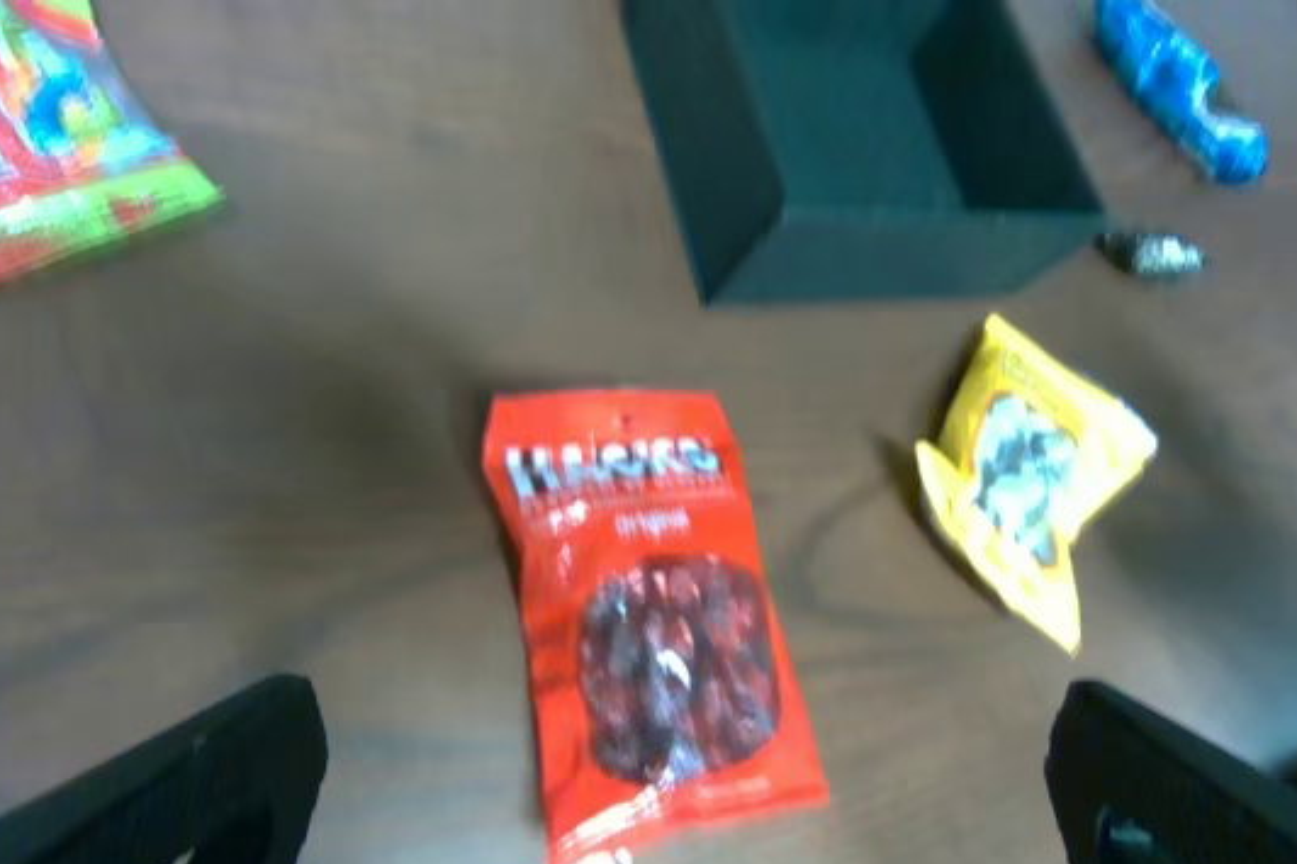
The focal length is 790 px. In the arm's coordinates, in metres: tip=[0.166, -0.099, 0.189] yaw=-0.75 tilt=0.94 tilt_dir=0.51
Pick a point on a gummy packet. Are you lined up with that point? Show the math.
Gummy packet: at (677, 738)
Going straight down, the gripper lands at: (445, 763)
Gap right in the picture ≈ 0.072 m
Gap up in the picture ≈ 0.009 m
Picture right, in the arm's axes = (cos(yaw), sin(yaw)) = (cos(-0.75), sin(-0.75)) = (0.732, -0.682)
Picture up, in the arm's axes = (-sin(yaw), cos(yaw)) = (0.682, 0.732)
Move = gap right × picture right + gap up × picture up = 0.072 × (0.732, -0.682) + 0.009 × (0.682, 0.732) = (0.059, -0.043) m
Goal = tip + move = (0.166, -0.099) + (0.059, -0.043) = (0.225, -0.142) m
Distance to move = √(0.059² + (-0.043)²) = 0.073 m
Lined up (within 0.02 m)? 0.073 ≥ 0.02, so no
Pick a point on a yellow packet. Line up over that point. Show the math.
Yellow packet: at (1045, 449)
Going straight down, the gripper lands at: (445, 763)
Gap right in the picture ≈ 0.255 m
Gap up in the picture ≈ 0.143 m
Picture right, in the arm's axes = (cos(yaw), sin(yaw)) = (cos(-0.75), sin(-0.75)) = (0.732, -0.682)
Picture up, in the arm's axes = (-sin(yaw), cos(yaw)) = (0.682, 0.732)
Move = gap right × picture right + gap up × picture up = 0.255 × (0.732, -0.682) + 0.143 × (0.682, 0.732) = (0.284, -0.069) m
Goal = tip + move = (0.166, -0.099) + (0.284, -0.069) = (0.450, -0.168) m
Distance to move = √(0.284² + (-0.069)²) = 0.292 m
Lined up before moving (within 0.02 m)? 0.292 ≥ 0.02, so no
